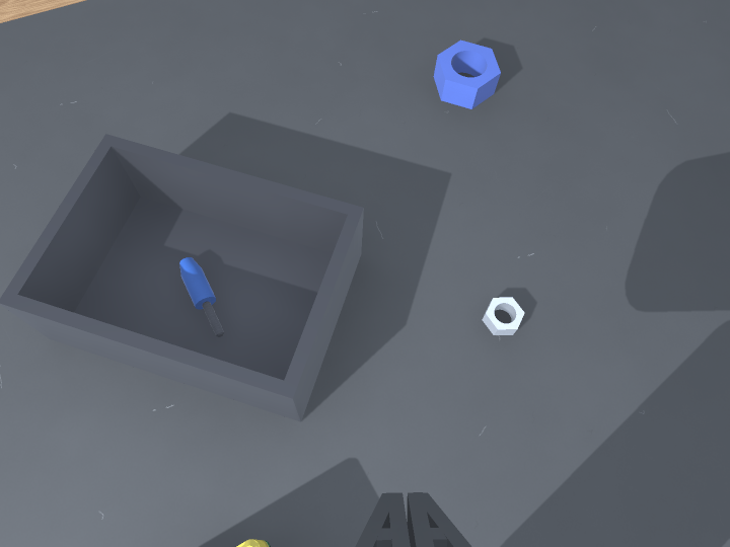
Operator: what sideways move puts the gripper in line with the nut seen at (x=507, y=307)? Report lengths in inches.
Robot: right: 2.4
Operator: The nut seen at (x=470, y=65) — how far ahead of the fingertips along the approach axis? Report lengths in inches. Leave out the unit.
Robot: 9.6
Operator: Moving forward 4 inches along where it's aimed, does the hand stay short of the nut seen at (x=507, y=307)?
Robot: Yep
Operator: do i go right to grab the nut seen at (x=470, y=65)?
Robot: Yep
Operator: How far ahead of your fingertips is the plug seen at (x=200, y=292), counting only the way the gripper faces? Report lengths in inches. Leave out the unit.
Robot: 5.6
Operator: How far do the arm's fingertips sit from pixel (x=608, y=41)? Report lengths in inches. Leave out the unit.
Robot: 13.2
